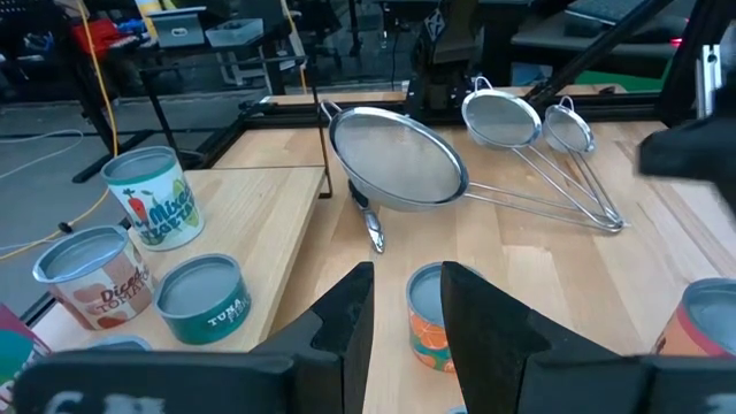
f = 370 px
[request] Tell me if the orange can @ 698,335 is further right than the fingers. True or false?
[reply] true
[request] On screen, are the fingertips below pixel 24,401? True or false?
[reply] false
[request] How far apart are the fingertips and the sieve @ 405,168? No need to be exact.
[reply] 37 centimetres
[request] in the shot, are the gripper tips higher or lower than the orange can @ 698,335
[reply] higher
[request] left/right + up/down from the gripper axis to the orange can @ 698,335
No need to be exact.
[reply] right 18 centimetres, down 8 centimetres
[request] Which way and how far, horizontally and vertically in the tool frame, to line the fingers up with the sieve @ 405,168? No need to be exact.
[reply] right 3 centimetres, down 6 centimetres
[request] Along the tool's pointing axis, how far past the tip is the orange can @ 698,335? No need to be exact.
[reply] 8 centimetres
